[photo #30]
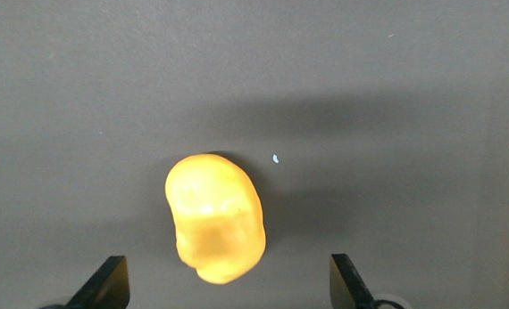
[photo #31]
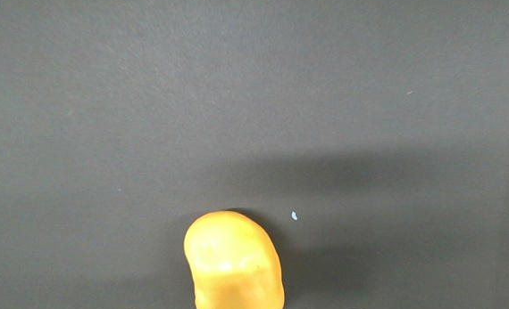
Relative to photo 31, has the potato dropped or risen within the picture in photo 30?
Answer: Risen
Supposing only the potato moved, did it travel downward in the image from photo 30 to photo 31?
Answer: Yes
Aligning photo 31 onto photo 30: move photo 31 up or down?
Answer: Up
